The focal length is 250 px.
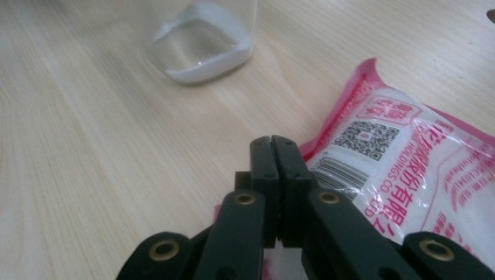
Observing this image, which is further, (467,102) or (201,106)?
(467,102)

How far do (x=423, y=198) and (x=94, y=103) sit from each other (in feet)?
0.60

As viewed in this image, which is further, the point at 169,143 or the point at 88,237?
the point at 169,143

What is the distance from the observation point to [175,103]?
167 millimetres

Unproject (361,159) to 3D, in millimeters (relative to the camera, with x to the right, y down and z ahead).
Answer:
(47, 8, 103)

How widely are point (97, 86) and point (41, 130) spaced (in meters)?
0.04

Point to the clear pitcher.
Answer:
(201, 45)

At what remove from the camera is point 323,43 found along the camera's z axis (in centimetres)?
22.0

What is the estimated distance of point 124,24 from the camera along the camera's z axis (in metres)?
0.21

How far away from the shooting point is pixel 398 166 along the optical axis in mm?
102

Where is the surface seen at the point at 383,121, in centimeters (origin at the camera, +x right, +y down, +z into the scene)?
(6.4, -0.8, 11.8)

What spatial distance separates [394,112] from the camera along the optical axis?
4.87 inches

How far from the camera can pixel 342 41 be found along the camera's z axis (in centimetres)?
22.5

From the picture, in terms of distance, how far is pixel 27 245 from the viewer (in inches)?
4.46

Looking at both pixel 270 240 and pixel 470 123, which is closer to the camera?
pixel 270 240

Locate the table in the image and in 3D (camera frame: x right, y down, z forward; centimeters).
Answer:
[88,145], at (-9.0, 0.3, 14.4)

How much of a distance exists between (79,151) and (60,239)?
0.05 meters

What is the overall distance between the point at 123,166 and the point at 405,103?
15.5cm

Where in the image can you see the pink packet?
[409,175]

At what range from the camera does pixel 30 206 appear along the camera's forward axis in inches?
4.82
